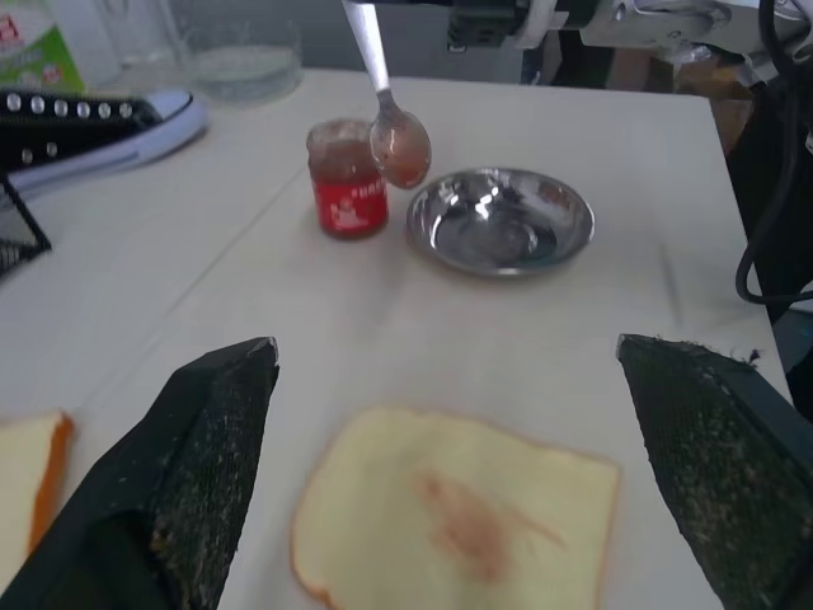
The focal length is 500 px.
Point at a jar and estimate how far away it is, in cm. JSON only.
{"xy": [348, 183], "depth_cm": 36.4}
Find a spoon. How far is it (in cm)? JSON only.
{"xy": [399, 140], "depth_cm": 29.1}
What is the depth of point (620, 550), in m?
0.225
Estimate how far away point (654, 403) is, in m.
0.089
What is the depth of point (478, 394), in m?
0.289
